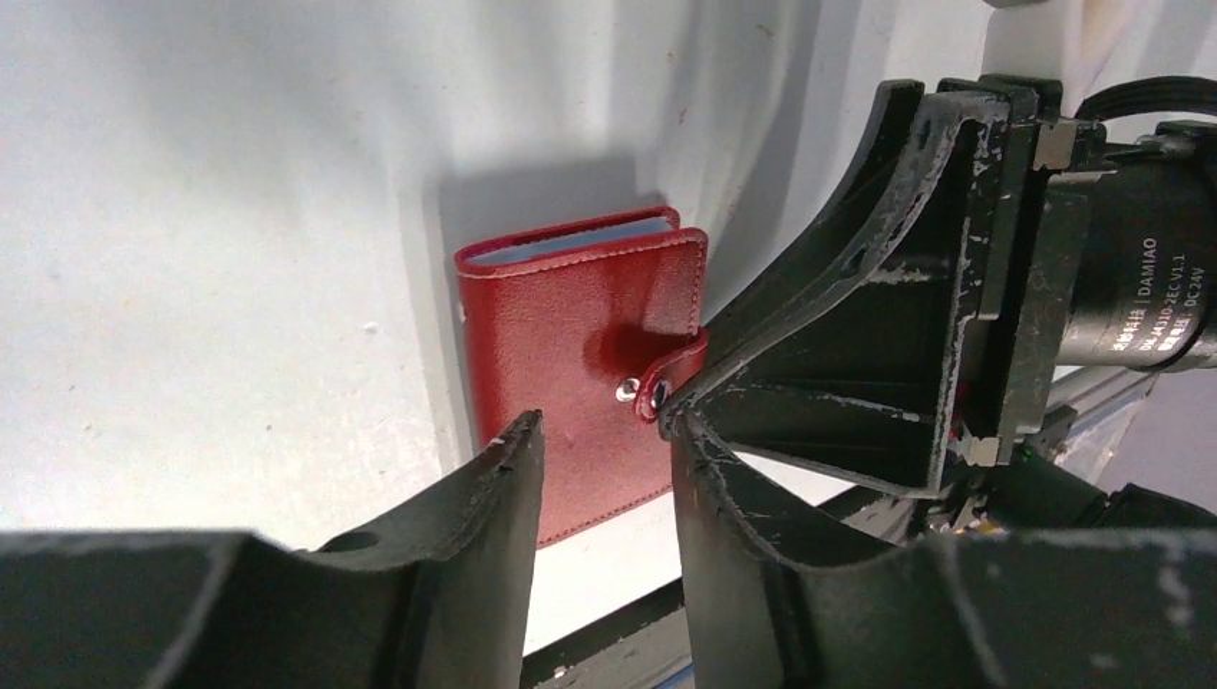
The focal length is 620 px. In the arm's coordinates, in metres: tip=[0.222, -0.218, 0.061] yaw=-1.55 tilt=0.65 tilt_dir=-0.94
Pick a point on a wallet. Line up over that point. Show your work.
Wallet: at (580, 290)
Where the gripper would land: (536, 356)
Offset right in the picture ~ 0.014 m
Offset up in the picture ~ 0.018 m
Picture right, in the arm's axes = (cos(yaw), sin(yaw)) = (cos(-1.55), sin(-1.55)) = (0.021, -1.000)
Picture up, in the arm's axes = (-sin(yaw), cos(yaw)) = (1.000, 0.021)
Move = offset right * picture right + offset up * picture up = 0.014 * (0.021, -1.000) + 0.018 * (1.000, 0.021) = (0.018, -0.014) m
New position = tip + move = (0.222, -0.218) + (0.018, -0.014) = (0.240, -0.232) m
Length of the move = sqrt(0.018**2 + (-0.014)**2) = 0.023 m
Already lined up (within 0.02 m)? 0.023 >= 0.02, so no
